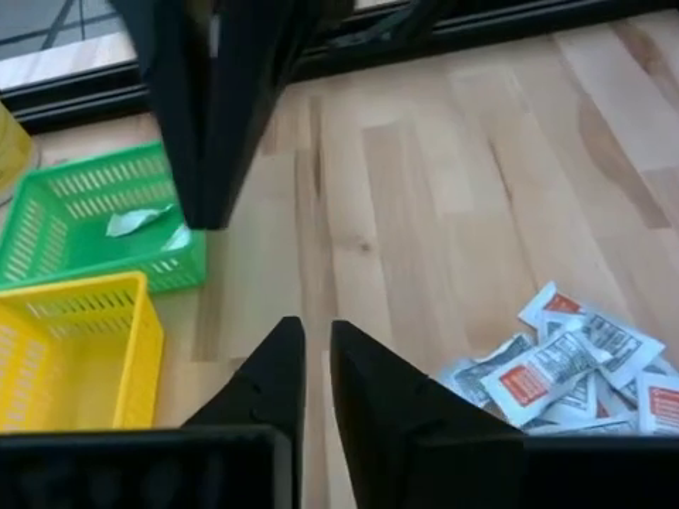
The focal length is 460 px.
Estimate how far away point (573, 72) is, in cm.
37.1
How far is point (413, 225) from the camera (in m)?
0.323
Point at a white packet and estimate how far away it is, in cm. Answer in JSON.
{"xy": [531, 382], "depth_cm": 23.5}
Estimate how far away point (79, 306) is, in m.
0.301
